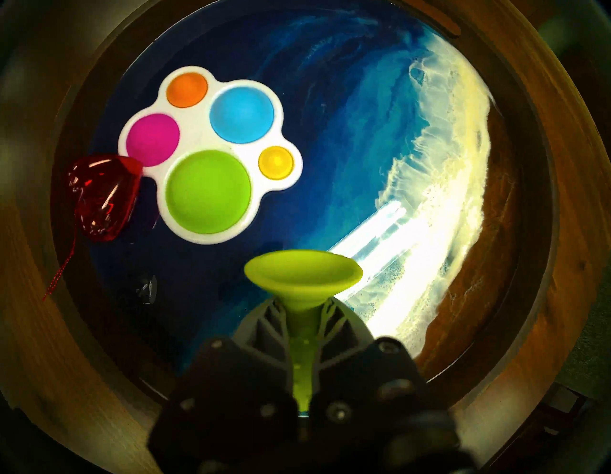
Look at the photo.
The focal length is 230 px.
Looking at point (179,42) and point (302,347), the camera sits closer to point (302,347).
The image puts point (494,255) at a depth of 189 millimetres.
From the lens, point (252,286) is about 165 millimetres away.
